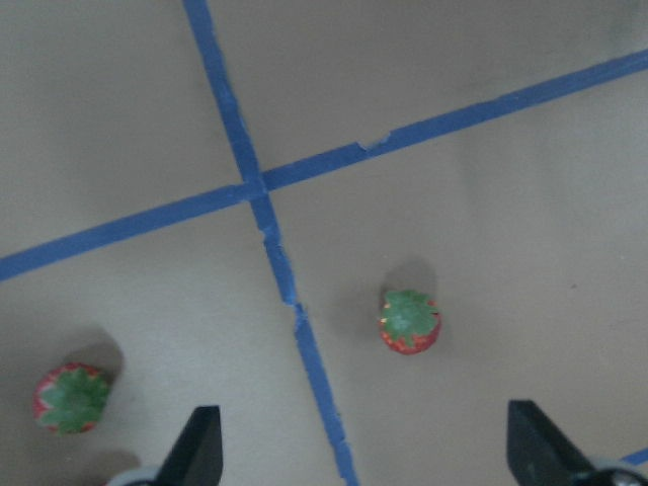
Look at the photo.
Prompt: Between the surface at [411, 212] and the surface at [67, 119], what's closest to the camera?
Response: the surface at [67, 119]

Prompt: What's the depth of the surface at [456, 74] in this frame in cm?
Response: ~22.8 centimetres

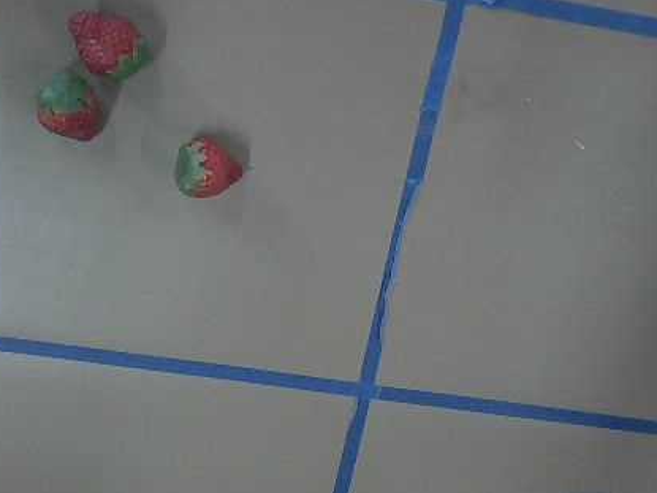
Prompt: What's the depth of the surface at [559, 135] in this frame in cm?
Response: ~41.6 centimetres

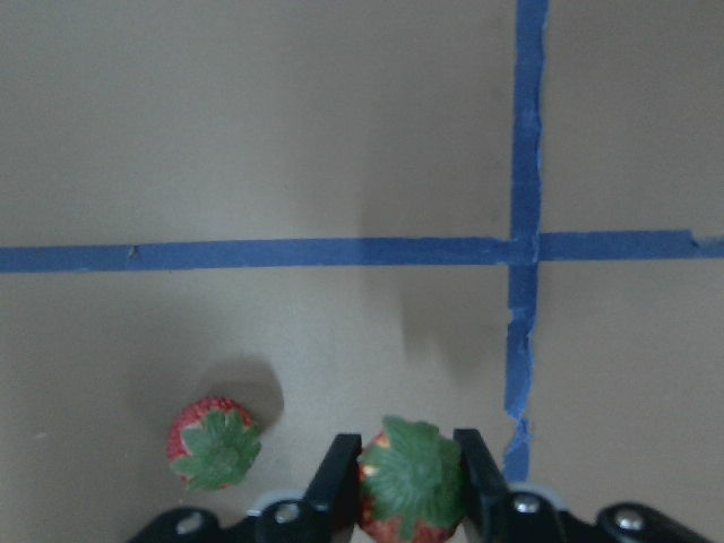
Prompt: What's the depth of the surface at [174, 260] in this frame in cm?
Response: ~18.8 centimetres

